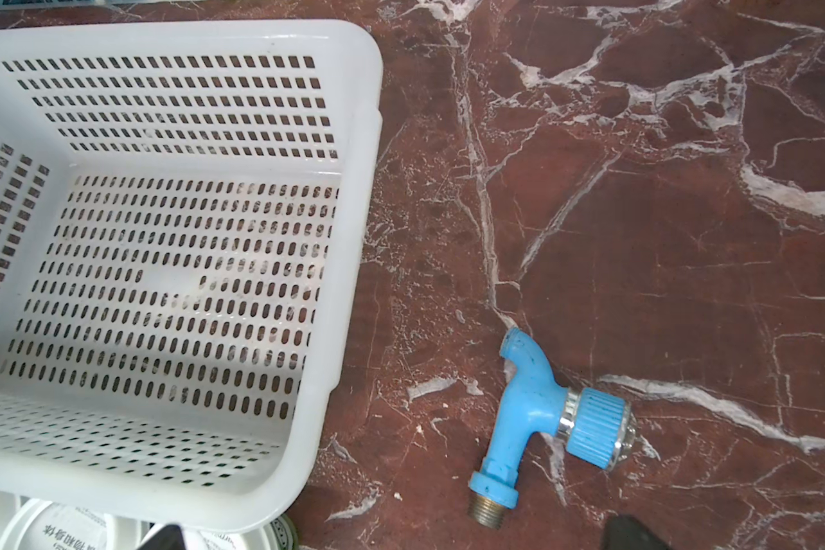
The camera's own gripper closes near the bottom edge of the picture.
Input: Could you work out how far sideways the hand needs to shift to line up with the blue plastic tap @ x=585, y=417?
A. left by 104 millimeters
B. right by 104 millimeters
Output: B
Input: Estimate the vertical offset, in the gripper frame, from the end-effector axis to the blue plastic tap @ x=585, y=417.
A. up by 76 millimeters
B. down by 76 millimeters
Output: B
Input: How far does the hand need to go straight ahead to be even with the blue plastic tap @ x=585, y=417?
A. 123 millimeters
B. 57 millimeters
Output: A
